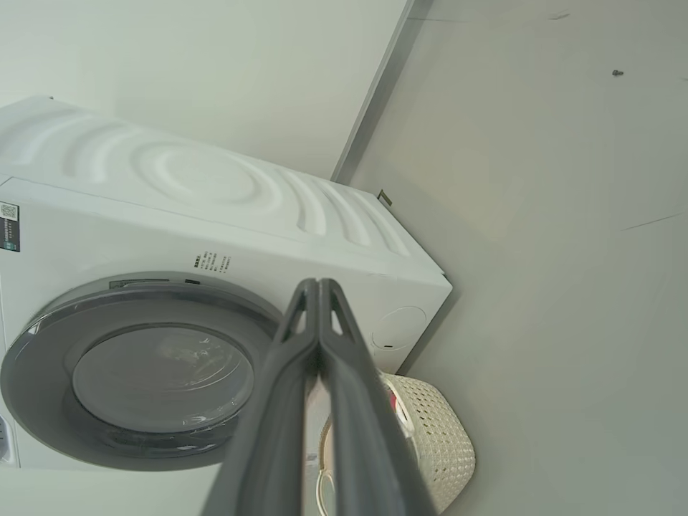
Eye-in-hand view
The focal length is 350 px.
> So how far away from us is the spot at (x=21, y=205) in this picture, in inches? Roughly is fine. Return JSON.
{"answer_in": 14}
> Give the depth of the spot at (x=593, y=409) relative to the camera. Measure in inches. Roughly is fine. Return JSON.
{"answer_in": 17}
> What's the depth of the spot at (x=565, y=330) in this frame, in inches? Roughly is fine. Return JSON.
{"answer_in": 19}
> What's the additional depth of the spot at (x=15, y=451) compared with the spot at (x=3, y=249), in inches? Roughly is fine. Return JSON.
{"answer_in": 6}
